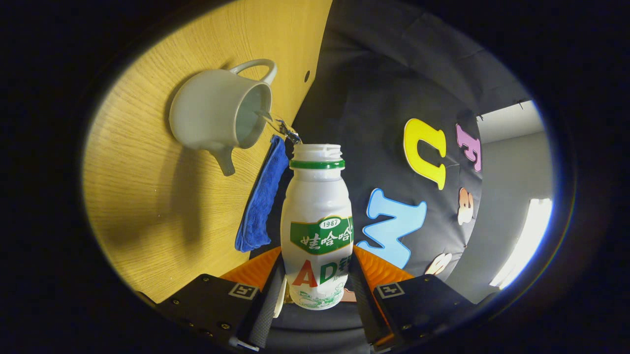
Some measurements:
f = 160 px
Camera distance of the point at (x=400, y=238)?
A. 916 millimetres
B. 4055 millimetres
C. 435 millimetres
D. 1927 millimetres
C
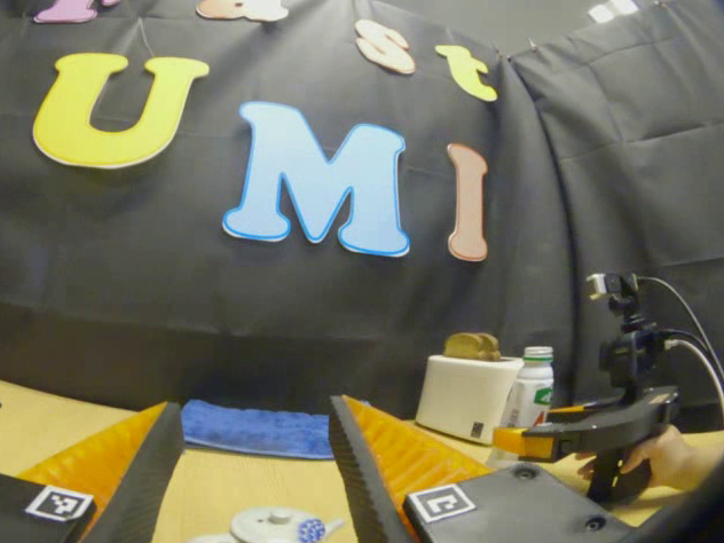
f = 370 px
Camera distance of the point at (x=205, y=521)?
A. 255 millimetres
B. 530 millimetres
A
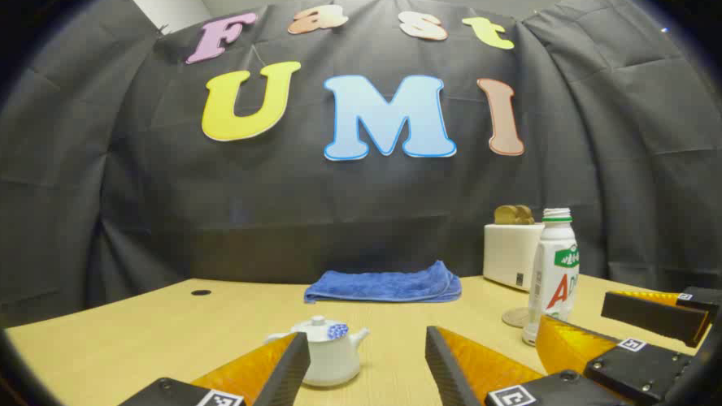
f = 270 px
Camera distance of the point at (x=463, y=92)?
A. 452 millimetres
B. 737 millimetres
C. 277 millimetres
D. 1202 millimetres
B
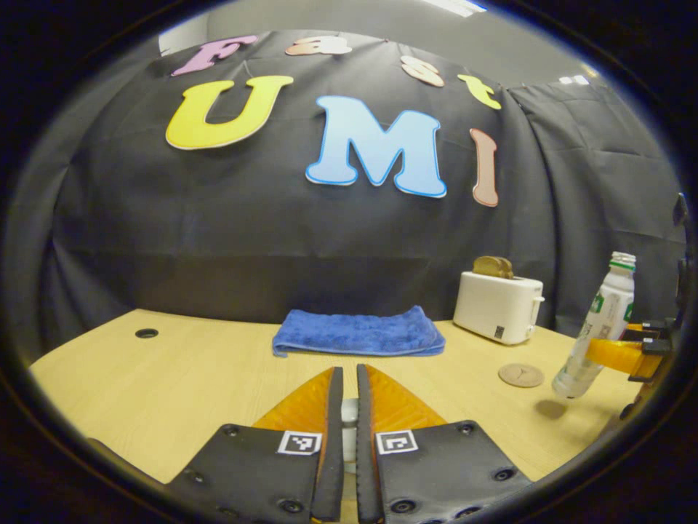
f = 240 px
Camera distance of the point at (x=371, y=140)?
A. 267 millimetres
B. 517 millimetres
B
